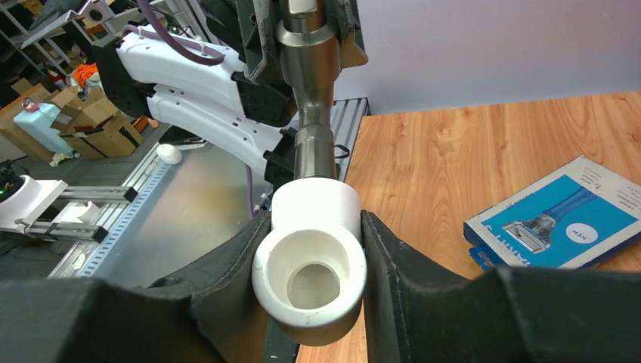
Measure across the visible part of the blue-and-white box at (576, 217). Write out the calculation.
Actual size ≈ 20.5 cm
Opposite edges: (486, 268), (635, 184)
Size in the image = √((635 - 486)² + (268 - 184)²) = 171 px
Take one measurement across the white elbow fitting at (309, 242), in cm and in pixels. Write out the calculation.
Actual size ≈ 5.8 cm
Opposite edges: (309, 178), (309, 345)
Size in the image = 345 - 178 = 167 px
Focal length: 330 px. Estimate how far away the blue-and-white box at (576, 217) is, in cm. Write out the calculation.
Depth = focal length × actual size / size in the image = 330 × 20.5 / 171 = 39.6 cm
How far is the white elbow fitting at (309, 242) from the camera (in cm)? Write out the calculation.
Depth = focal length × actual size / size in the image = 330 × 5.8 / 167 = 11.5 cm
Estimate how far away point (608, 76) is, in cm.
55.4
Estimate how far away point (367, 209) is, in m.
0.53
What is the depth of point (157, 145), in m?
0.87
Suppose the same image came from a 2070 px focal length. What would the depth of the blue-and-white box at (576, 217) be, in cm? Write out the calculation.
Depth = focal length × actual size / size in the image = 2070 × 20.5 / 171 = 248.2 cm
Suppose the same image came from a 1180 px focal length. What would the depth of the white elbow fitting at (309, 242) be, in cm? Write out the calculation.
Depth = focal length × actual size / size in the image = 1180 × 5.8 / 167 = 41.0 cm
